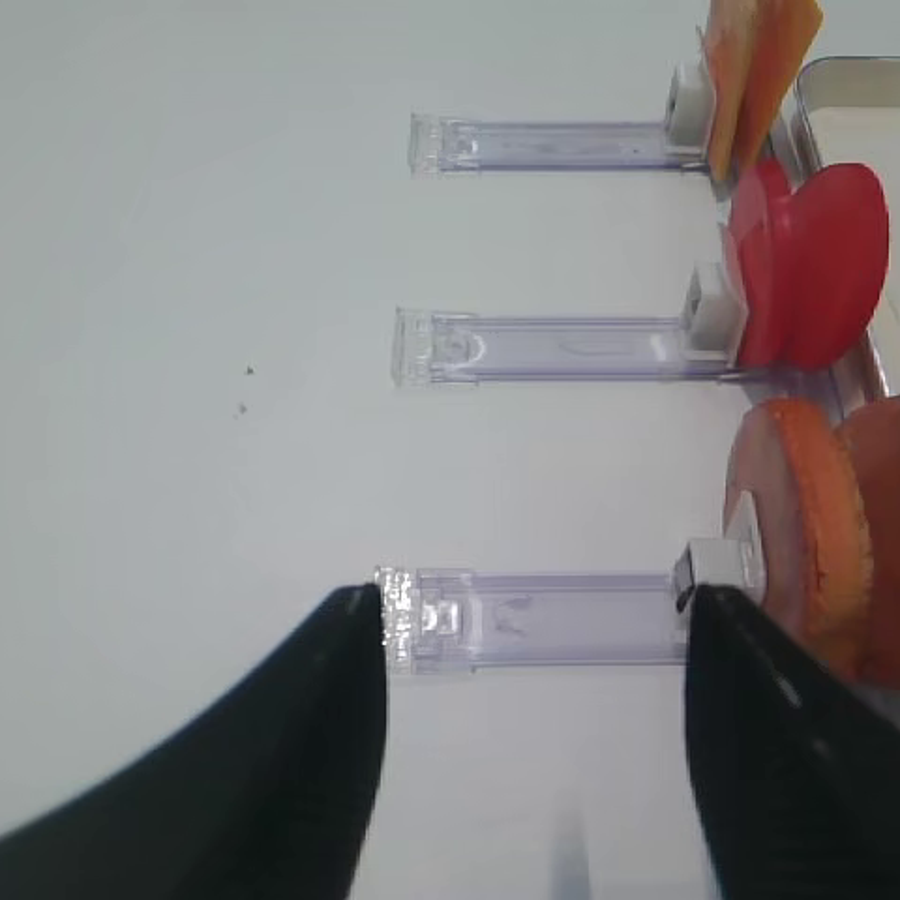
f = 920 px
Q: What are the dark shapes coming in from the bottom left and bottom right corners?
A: They are the two fingers of the gripper.
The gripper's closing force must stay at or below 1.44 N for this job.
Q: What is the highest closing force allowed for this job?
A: The highest closing force allowed is 1.44 N.
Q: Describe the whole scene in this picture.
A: Three clear strips lie side by side on a white surface, each with a white block and colourful pieces at its right end. The pieces are orange, red and orange-brown, and part of a tray shows at the right edge. Two dark gripper fingers reach in from the bottom.
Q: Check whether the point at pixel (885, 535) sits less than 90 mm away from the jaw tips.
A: No.
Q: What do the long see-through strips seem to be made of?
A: Clear plastic
